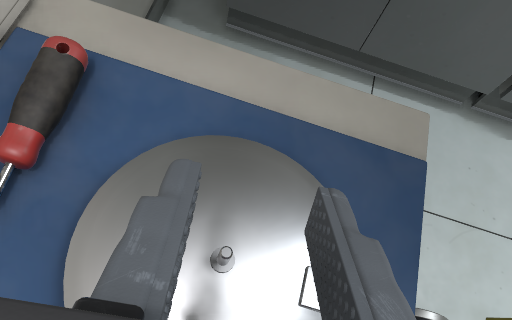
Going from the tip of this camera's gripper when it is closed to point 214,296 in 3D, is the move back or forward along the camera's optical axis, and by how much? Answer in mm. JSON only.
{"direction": "forward", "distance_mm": 109}

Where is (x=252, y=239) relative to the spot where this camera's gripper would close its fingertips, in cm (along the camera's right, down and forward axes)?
(-0.2, 3.9, 12.9)

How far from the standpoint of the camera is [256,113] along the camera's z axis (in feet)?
1.138

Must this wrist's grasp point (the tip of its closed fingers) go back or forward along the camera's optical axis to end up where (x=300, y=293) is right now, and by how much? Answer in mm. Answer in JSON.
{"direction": "forward", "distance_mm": 122}

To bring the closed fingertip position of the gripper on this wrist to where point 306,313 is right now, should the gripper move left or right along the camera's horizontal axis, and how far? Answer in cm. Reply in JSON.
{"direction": "right", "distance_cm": 3.3}

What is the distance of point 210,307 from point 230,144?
0.387 ft

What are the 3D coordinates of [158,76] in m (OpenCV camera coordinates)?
(-0.080, -0.068, 0.345)

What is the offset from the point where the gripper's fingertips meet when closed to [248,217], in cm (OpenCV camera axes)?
(-0.5, 2.6, 13.5)

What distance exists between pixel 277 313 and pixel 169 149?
0.136 m

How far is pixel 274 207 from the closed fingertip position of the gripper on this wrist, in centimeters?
14.6

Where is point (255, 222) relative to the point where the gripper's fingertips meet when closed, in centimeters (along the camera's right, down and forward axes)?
(0.0, 2.9, 13.5)

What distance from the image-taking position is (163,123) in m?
0.328

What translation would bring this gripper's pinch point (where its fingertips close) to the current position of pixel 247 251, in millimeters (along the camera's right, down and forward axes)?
(-5, 46, 125)

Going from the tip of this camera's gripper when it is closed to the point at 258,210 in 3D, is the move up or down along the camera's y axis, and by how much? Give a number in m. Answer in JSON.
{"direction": "down", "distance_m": 0.021}

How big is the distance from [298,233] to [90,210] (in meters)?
0.141

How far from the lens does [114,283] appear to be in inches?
3.33

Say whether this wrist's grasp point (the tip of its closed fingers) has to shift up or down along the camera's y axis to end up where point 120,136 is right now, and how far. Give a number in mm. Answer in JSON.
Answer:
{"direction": "up", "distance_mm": 31}

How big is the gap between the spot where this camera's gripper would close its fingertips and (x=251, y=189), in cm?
14.7

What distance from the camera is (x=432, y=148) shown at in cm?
143.4

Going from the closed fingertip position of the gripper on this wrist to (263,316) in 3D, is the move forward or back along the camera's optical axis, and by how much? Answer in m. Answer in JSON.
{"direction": "forward", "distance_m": 0.111}
